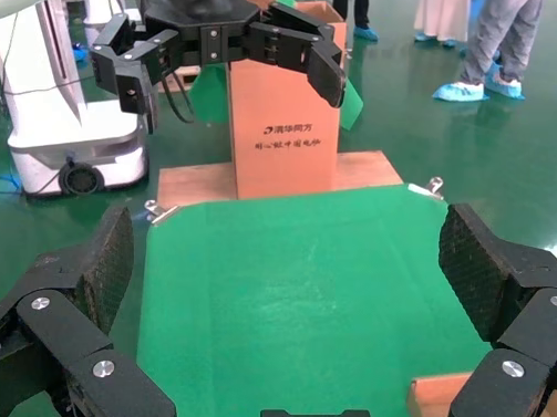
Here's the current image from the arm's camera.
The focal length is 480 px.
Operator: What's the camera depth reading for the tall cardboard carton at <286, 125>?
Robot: 1.80 m.
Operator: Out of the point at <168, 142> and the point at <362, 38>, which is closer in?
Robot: The point at <168, 142>.
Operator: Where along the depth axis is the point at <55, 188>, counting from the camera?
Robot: 2.16 m.
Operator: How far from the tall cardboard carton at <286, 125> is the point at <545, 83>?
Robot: 2.07 m.
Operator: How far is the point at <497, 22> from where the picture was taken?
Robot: 2.63 m.
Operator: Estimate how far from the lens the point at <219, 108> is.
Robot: 2.42 m.
